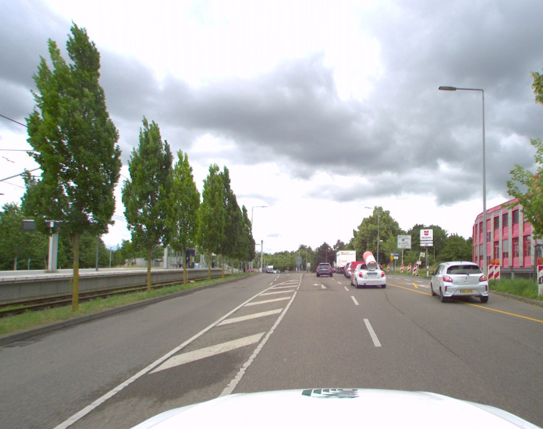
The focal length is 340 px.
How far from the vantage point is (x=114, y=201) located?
1228cm

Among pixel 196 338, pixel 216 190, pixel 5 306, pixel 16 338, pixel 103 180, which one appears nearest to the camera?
pixel 196 338

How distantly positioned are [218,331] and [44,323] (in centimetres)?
410

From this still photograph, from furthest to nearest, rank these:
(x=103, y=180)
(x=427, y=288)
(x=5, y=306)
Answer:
(x=427, y=288) → (x=5, y=306) → (x=103, y=180)

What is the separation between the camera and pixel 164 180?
56.0ft

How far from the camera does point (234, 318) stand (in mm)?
9138

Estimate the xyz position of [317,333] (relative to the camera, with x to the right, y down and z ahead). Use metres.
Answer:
(0.97, 2.45, 6.86)

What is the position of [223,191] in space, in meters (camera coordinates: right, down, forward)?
(-4.26, -1.99, 34.30)

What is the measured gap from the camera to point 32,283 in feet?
60.4

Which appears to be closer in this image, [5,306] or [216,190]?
[5,306]

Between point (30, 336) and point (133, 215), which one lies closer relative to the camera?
point (30, 336)

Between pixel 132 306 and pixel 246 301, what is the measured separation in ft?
12.2

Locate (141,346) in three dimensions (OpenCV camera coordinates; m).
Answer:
(-2.27, 2.35, 6.30)

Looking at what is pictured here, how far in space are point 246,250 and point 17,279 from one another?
94.5 feet

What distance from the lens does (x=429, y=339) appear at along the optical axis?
19.4 feet

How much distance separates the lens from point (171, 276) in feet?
121

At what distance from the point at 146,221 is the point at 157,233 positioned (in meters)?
1.48

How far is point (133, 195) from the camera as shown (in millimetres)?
17206

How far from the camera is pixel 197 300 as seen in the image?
45.4 feet

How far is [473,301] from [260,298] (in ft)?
26.6

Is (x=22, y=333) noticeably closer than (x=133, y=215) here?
Yes

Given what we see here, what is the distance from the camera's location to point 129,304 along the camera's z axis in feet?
38.9

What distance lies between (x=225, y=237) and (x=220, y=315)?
77.7 feet
